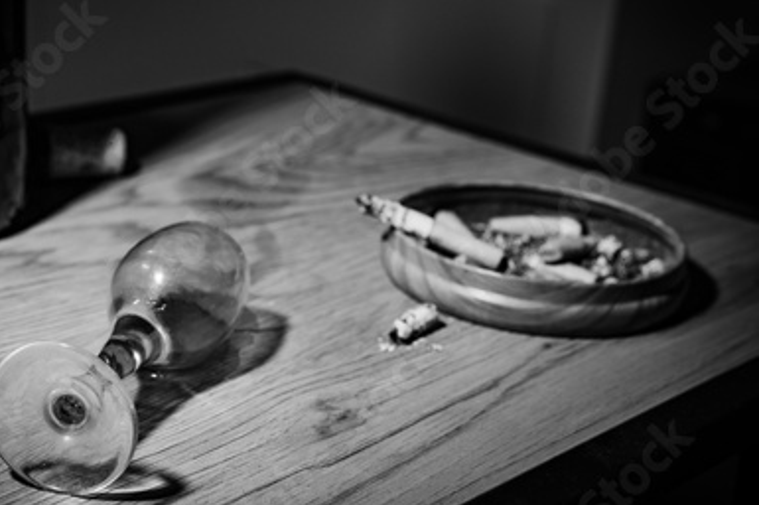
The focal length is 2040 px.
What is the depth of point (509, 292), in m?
0.693
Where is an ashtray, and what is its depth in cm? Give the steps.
Position in the image: (539, 292)
Endpoints: (381, 245), (685, 281)
Size in pixels = sqrt((685 - 381)^2 + (281 - 245)^2) = 306 px
Real size ≈ 10.5 cm
Distance from the camera = focal length * real size / size in pixels = 2040 * 10.5 / 306 = 70.0 cm
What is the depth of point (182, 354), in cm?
64.7
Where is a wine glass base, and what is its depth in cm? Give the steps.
Position in the image: (60, 419)
Endpoints: (2, 360), (117, 476)
Size in pixels = sqrt((117 - 2)^2 + (476 - 360)^2) = 163 px
Real size ≈ 4.7 cm
Distance from the camera = focal length * real size / size in pixels = 2040 * 4.7 / 163 = 58.8 cm
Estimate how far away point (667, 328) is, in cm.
72.0
